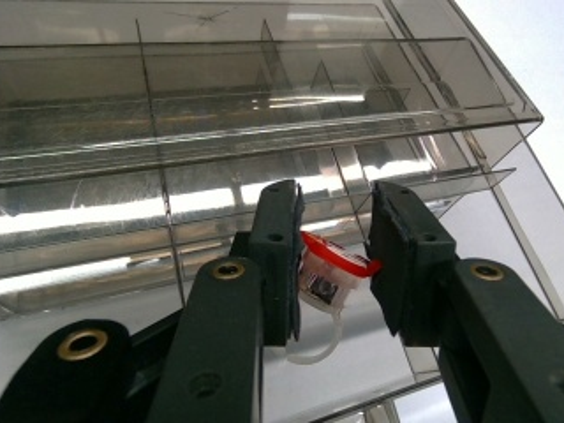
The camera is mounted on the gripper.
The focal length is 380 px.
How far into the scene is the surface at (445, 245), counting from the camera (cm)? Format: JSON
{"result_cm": 7.6}
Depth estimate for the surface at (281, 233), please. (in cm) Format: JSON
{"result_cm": 8.3}
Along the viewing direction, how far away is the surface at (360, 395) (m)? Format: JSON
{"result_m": 0.185}
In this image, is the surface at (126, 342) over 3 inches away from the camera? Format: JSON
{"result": false}
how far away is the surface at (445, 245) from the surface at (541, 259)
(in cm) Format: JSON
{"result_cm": 10.7}
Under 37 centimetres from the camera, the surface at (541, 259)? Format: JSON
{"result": true}
